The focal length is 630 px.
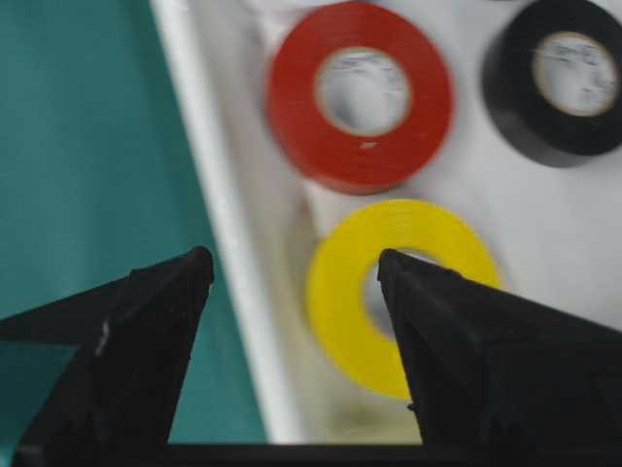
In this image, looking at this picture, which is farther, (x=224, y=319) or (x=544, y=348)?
(x=224, y=319)

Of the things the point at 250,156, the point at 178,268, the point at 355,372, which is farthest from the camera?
the point at 250,156

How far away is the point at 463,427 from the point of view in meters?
0.116

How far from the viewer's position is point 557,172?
0.891 ft

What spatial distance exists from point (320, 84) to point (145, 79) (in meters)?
0.070

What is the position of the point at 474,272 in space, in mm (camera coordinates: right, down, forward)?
(64, 11, 240)

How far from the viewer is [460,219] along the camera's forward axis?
24.2cm

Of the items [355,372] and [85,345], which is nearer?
[85,345]

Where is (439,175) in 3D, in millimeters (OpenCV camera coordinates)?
(55, -28, 263)

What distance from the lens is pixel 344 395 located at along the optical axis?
243 mm

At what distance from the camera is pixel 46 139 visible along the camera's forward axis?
242mm

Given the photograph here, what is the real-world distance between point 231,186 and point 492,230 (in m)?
0.116

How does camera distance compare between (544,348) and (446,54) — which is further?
(446,54)

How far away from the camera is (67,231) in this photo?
0.239 m

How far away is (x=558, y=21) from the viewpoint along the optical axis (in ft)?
0.866

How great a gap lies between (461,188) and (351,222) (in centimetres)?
5.8

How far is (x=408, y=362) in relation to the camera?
0.437 ft

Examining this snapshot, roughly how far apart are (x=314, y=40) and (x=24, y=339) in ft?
0.603

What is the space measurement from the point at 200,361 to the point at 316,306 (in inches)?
1.96

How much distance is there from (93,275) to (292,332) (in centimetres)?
7.8

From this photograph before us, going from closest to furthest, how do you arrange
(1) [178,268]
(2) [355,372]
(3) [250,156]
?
(1) [178,268] < (2) [355,372] < (3) [250,156]

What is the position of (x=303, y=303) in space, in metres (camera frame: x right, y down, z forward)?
(-0.001, 0.023, 0.245)

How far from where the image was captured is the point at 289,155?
245 mm
